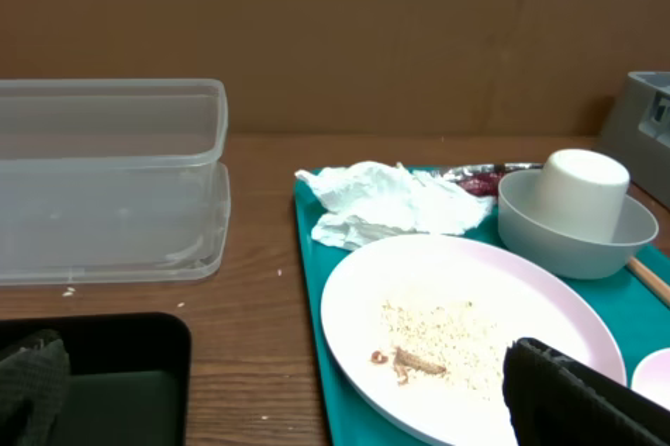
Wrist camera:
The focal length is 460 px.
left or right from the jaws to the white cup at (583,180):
right
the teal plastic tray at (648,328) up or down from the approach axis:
down
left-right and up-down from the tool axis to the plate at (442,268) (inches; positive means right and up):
5, -5
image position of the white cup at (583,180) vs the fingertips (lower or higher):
higher
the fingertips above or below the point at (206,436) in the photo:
above
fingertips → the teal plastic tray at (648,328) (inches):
14
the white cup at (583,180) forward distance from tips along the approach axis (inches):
10
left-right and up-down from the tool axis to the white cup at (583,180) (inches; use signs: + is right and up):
9, -3
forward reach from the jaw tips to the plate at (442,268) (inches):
9
